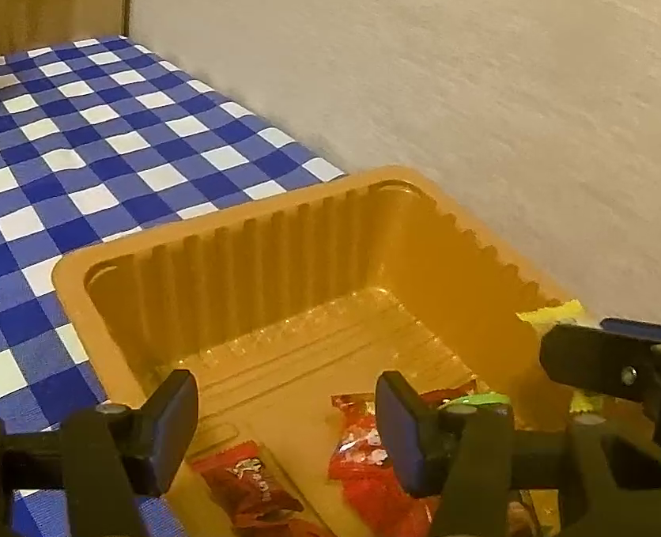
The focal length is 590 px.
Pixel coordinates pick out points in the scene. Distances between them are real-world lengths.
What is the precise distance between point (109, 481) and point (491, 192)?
0.339 meters

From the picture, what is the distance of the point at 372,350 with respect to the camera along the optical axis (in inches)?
12.67

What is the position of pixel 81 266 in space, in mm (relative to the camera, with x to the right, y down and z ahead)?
(-106, 0, 237)

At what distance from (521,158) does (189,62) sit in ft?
1.176

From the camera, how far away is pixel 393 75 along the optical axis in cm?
39.4

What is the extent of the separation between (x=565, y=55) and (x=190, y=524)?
29.9cm

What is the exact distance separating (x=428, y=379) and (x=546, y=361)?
0.133 meters

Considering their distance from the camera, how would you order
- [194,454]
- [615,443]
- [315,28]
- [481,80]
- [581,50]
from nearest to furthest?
[615,443], [194,454], [581,50], [481,80], [315,28]

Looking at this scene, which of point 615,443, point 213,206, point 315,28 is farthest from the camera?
point 315,28

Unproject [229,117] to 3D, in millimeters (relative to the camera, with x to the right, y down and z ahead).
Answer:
(-86, -129, 490)

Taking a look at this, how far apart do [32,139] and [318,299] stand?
10.65 inches

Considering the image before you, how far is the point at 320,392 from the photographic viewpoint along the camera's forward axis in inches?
11.60

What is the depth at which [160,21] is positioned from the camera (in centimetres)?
56.8

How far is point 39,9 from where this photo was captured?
0.520 meters

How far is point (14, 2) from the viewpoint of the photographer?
492mm

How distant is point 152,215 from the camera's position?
0.377 metres

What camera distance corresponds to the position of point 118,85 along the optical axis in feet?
1.660

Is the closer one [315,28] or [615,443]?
[615,443]

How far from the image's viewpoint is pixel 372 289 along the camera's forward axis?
0.358 metres

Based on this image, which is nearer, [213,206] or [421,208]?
[421,208]

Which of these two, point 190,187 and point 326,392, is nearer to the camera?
point 326,392

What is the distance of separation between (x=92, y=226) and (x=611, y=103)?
323 millimetres

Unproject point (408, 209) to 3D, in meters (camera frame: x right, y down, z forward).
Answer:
(0.045, -0.034, 0.338)
